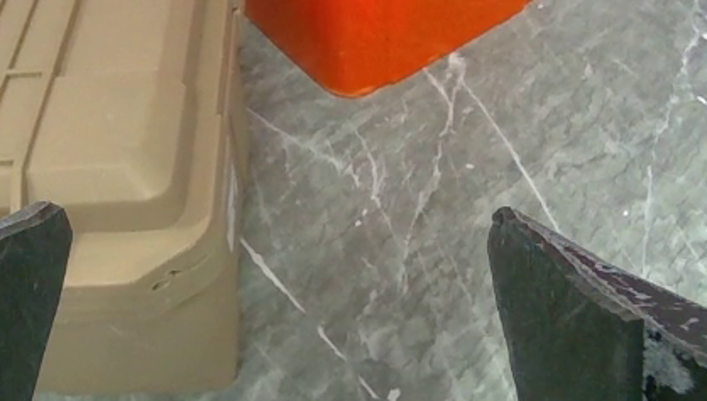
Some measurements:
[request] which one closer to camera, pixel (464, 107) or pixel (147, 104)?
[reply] pixel (147, 104)
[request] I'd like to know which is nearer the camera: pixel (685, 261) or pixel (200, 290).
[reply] pixel (200, 290)
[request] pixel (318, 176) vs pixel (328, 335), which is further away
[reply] pixel (318, 176)
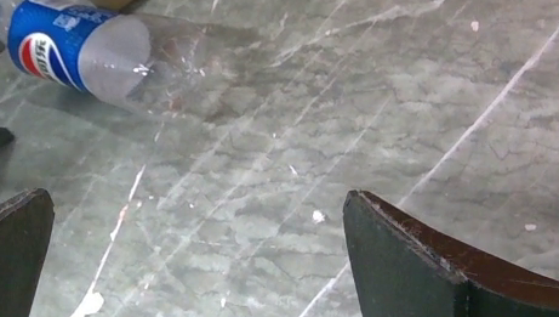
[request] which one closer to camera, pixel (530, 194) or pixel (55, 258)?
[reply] pixel (530, 194)
